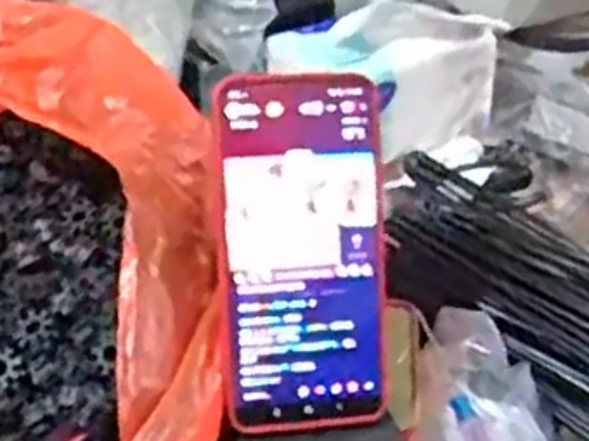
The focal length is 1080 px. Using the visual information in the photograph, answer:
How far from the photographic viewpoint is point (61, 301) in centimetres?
50.7

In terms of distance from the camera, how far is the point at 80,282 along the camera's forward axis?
51.9 centimetres

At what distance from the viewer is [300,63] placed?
757mm

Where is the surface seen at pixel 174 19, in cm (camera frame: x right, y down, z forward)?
(-8.2, -13.6, 73.8)

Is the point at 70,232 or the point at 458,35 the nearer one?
the point at 70,232

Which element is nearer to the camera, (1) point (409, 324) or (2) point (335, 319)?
(2) point (335, 319)

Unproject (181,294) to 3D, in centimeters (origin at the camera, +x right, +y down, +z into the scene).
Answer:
(-5.3, 3.5, 50.4)

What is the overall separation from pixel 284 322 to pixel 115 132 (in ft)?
0.392

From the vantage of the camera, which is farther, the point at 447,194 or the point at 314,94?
the point at 447,194

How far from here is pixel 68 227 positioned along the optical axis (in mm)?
547

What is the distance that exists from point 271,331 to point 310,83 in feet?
0.381

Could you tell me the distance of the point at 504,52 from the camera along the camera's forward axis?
2.888 ft

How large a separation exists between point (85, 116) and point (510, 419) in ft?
0.866

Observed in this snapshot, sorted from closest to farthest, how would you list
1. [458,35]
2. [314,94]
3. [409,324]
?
[314,94] → [409,324] → [458,35]

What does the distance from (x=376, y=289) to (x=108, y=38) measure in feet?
0.600

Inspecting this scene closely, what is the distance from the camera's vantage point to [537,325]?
2.014 ft

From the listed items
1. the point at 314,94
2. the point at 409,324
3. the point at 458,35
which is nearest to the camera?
the point at 314,94

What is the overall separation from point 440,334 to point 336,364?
123 millimetres

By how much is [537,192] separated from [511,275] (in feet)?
0.643

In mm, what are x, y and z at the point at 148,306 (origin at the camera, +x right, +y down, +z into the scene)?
(-65, 39, 481)

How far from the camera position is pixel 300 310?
504 mm

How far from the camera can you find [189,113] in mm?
542

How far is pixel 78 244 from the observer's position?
53.9cm
